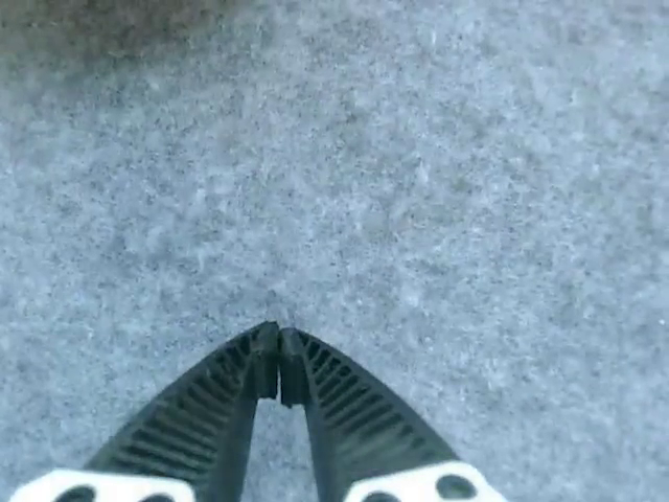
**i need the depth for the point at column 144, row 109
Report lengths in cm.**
The depth is 16.9 centimeters.

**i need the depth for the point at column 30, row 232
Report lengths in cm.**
The depth is 16.4 centimeters.

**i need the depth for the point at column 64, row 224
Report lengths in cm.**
The depth is 16.5 centimeters.

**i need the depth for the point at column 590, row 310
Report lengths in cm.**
The depth is 15.3 centimeters.

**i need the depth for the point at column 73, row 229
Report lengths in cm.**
The depth is 16.4 centimeters.

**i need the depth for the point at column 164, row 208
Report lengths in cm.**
The depth is 16.3 centimeters.

